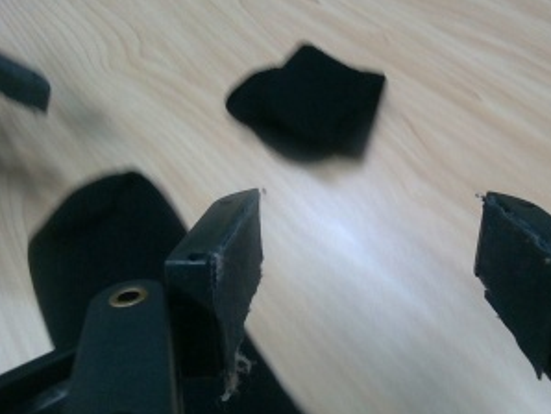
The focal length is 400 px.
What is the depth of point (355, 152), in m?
0.267
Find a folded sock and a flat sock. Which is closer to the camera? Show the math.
Folded sock: at (309, 100), depth ≈ 25.8 cm
Flat sock: at (106, 250), depth ≈ 22.0 cm
Depths: 22.0 < 25.8
Answer: flat sock
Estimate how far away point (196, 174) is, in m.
0.257
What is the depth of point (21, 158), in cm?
26.3
